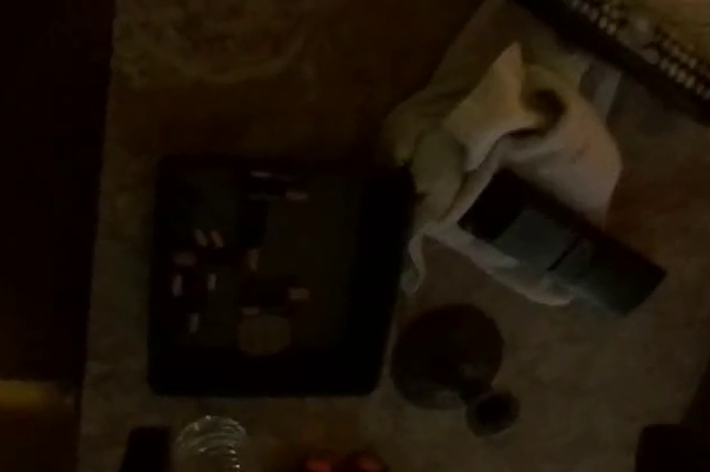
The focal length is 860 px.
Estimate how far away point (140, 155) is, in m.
0.587
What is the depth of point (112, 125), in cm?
57.4
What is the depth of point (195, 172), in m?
0.583
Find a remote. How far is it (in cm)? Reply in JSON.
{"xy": [598, 25], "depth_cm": 54.8}
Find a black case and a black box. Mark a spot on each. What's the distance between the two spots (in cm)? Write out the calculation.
Black case: pixel (562, 243), depth ≈ 62.4 cm
Black box: pixel (265, 378), depth ≈ 63.8 cm
Offset across the image ≈ 23.6 cm
Depth offset = 63.8 - 62.4 = 1.4 cm
Distance = sqrt(offset across the image^2 + depth offset^2) = sqrt(23.6^2 + 1.4^2) = 23.6 cm
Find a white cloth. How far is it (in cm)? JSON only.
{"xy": [575, 147], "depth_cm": 56.0}
